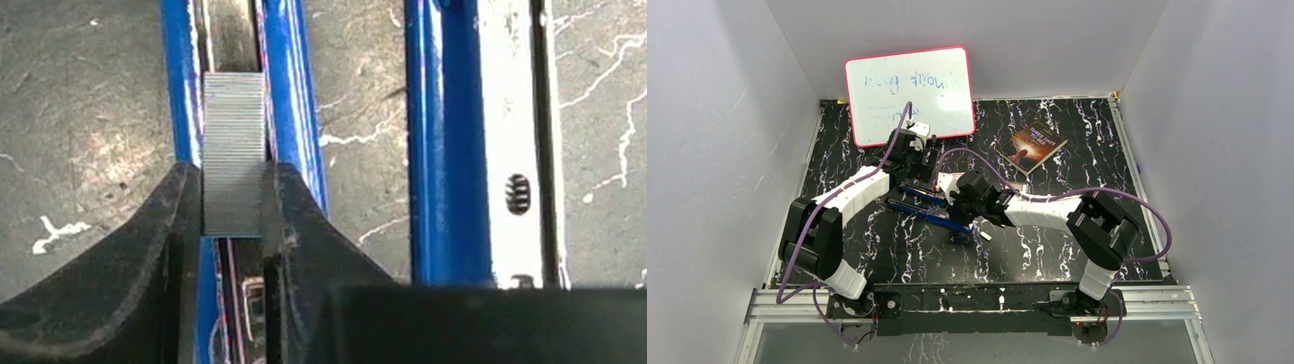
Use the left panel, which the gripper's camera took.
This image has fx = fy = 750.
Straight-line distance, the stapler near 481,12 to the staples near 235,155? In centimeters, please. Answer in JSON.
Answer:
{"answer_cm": 5.9}
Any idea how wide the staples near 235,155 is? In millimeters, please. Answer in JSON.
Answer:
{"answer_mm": 13}
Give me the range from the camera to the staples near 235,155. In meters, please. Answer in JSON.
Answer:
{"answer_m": 0.149}
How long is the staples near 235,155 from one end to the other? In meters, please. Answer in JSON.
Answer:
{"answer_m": 0.033}
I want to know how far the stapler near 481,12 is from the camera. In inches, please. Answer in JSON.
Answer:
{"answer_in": 6.2}
